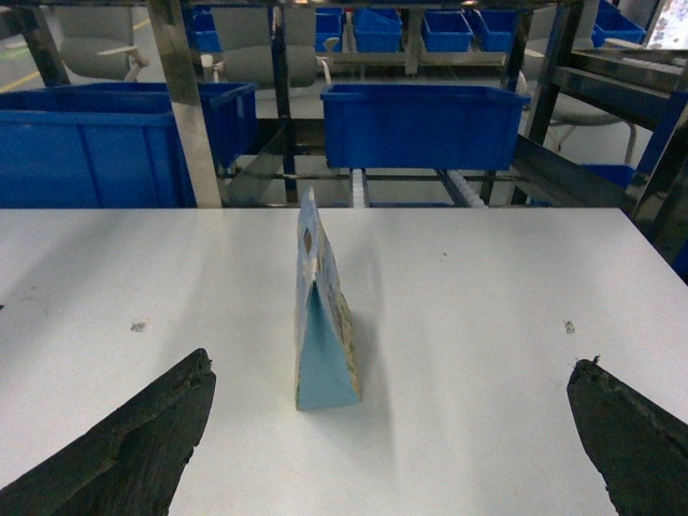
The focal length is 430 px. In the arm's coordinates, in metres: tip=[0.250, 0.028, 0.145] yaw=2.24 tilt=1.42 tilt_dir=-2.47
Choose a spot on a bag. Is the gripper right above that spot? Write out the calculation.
Bag: pixel (323, 324)
Spot straight below the gripper: below the image
Offset right in the image ≈ -0.038 m
Offset up in the image ≈ 0.155 m
Image right, in the arm's axes = (cos(yaw), sin(yaw)) = (cos(2.24), sin(2.24)) = (-0.620, 0.784)
Image up, in the arm's axes = (-sin(yaw), cos(yaw)) = (-0.784, -0.620)
Move = offset right · image right + offset up · image up = -0.038 · (-0.620, 0.784) + 0.155 · (-0.784, -0.620) = (-0.098, -0.126) m
Target = tip + move = (0.250, 0.028) + (-0.098, -0.126) = (0.152, -0.098) m
Distance to move = √((-0.098)² + (-0.126)²) = 0.160 m
Lined up (within 0.02 m)? 0.160 ≥ 0.02, so no
